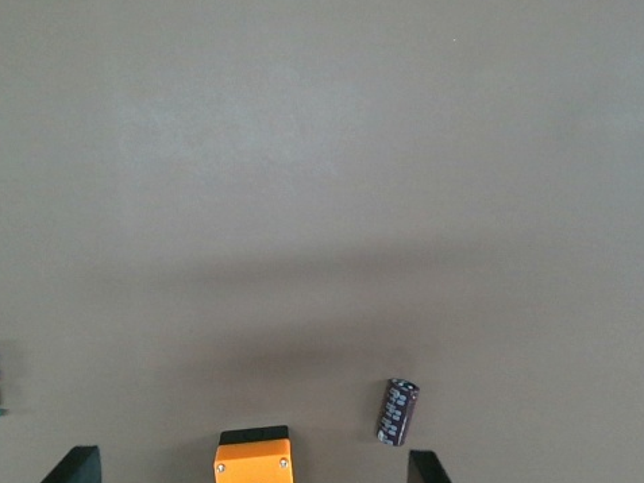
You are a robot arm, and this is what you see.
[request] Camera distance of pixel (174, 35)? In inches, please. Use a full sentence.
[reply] The range from the camera to pixel (174, 35) is 19.1 in.
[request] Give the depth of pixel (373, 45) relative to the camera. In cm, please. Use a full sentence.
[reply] The camera sees pixel (373, 45) at a depth of 50.2 cm.
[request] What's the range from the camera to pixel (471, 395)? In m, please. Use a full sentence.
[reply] The camera sees pixel (471, 395) at a depth of 0.549 m.
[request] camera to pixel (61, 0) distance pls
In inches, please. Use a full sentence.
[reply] The z-distance from the camera to pixel (61, 0) is 18.6 in.
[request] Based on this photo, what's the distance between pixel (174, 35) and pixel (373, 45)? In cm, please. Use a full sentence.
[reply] The estimated distance from pixel (373, 45) to pixel (174, 35) is 18.4 cm.
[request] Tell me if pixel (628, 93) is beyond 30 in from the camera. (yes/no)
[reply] no
